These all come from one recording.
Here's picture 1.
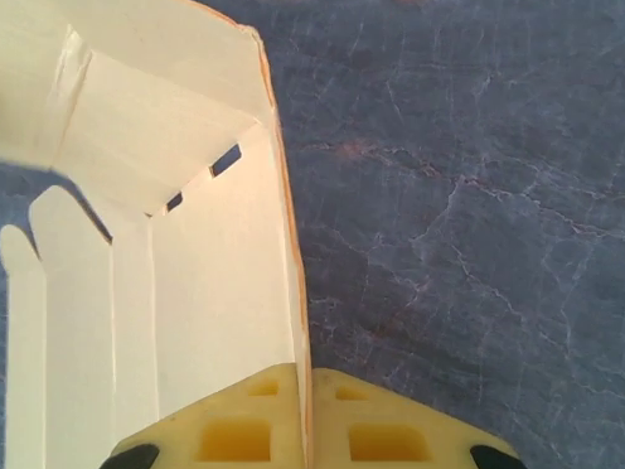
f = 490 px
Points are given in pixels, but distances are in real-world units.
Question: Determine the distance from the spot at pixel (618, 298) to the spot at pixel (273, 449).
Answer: around 22.3 cm

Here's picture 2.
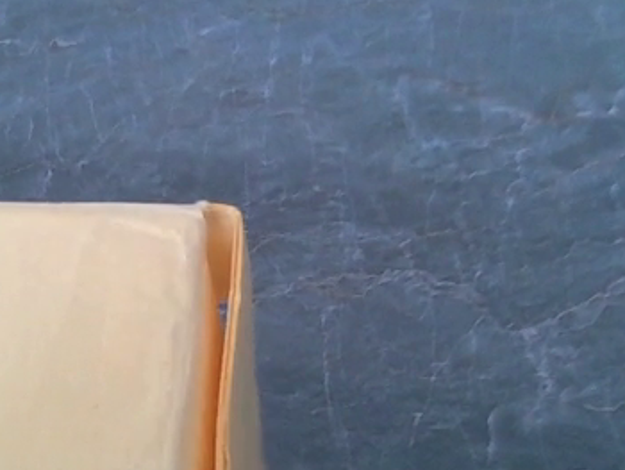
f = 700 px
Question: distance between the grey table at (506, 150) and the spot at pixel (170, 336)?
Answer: around 16.2 cm

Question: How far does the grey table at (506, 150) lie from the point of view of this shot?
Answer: around 22.1 cm

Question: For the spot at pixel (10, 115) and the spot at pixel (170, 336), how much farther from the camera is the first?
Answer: around 18.6 cm

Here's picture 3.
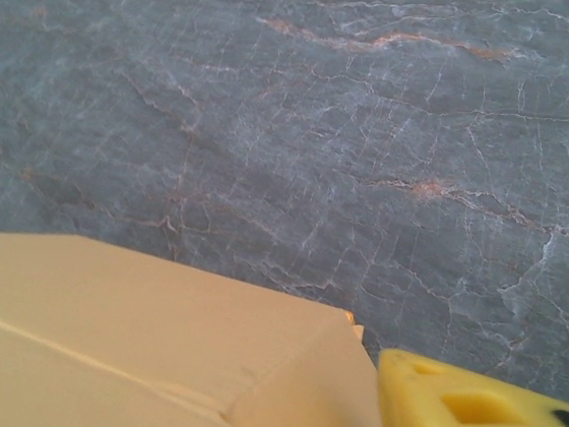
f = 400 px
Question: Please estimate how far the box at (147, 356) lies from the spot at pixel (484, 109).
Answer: around 21.9 cm

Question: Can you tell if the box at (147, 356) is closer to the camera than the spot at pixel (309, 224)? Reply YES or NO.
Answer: YES

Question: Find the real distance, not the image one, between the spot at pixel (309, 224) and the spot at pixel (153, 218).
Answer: around 9.7 cm

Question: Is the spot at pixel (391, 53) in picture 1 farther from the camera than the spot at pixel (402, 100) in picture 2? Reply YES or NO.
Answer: YES

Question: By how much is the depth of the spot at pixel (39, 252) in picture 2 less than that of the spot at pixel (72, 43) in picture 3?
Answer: 24.7 cm

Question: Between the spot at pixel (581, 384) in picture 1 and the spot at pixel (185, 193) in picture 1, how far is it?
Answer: around 19.9 cm

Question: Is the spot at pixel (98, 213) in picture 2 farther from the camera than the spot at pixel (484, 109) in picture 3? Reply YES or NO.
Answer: NO

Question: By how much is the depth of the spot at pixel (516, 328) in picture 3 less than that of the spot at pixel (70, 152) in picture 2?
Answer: 7.8 cm

